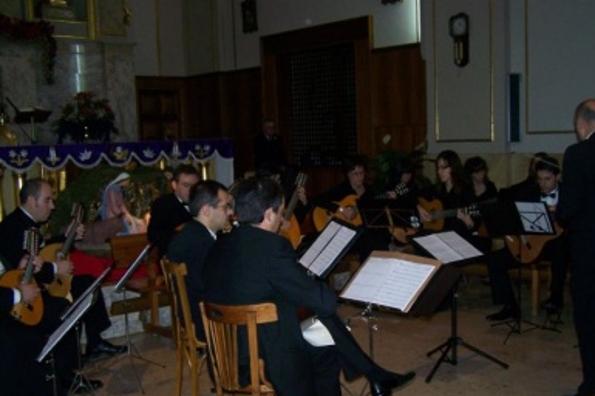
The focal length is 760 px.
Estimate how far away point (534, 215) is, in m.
5.391
